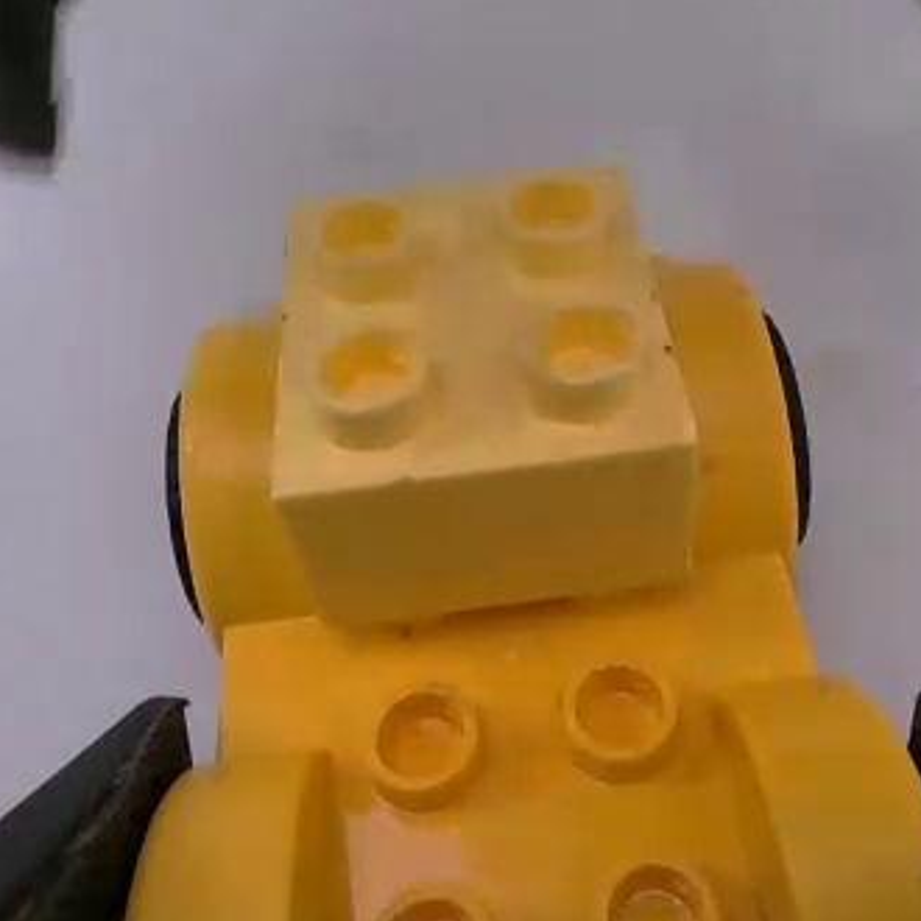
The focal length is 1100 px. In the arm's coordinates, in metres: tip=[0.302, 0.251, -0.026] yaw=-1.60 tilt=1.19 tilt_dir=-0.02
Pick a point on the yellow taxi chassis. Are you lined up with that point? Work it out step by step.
Yellow taxi chassis: at (509, 654)
Going straight down, the gripper lands at: (561, 760)
Error right in the picture ≈ -0.004 m
Error up in the picture ≈ 0.007 m
Picture right, in the arm's axes = (cos(yaw), sin(yaw)) = (cos(-1.60), sin(-1.60)) = (-0.029, -1.000)
Picture up, in the arm's axes = (-sin(yaw), cos(yaw)) = (1.000, -0.029)
Move = error right * picture right + error up * picture up = -0.004 * (-0.029, -1.000) + 0.007 * (1.000, -0.029) = (0.007, 0.004) m
New position = tip + move = (0.302, 0.251) + (0.007, 0.004) = (0.309, 0.255) m
Distance to move = sqrt(0.007^2 + 0.004^2) = 0.008 m
Lined up (within 0.02 m)? 0.008 < 0.02, so yes
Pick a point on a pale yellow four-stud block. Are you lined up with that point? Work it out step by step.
Pale yellow four-stud block: at (487, 517)
Going straight down, the gripper lands at: (561, 760)
Error right in the picture ≈ -0.004 m
Error up in the picture ≈ 0.011 m
Picture right, in the arm's axes = (cos(yaw), sin(yaw)) = (cos(-1.60), sin(-1.60)) = (-0.029, -1.000)
Picture up, in the arm's axes = (-sin(yaw), cos(yaw)) = (1.000, -0.029)
Move = error right * picture right + error up * picture up = -0.004 * (-0.029, -1.000) + 0.011 * (1.000, -0.029) = (0.011, 0.004) m
New position = tip + move = (0.302, 0.251) + (0.011, 0.004) = (0.313, 0.255) m
Distance to move = sqrt(0.011^2 + 0.004^2) = 0.012 m
Lined up (within 0.02 m)? 0.012 < 0.02, so yes
